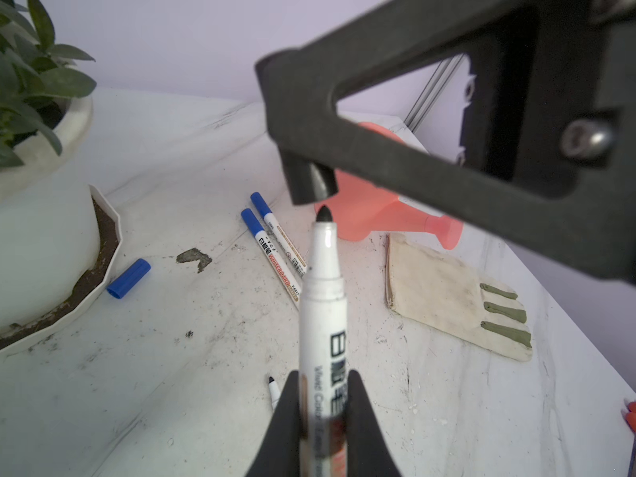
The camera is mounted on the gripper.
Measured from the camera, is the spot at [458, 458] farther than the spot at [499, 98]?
yes
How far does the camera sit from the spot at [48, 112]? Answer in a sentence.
As far as I can tell, the spot at [48, 112] is 146 mm from the camera.
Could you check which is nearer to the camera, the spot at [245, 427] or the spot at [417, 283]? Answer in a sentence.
Measured from the camera, the closer of the spot at [245, 427] and the spot at [417, 283] is the spot at [245, 427].
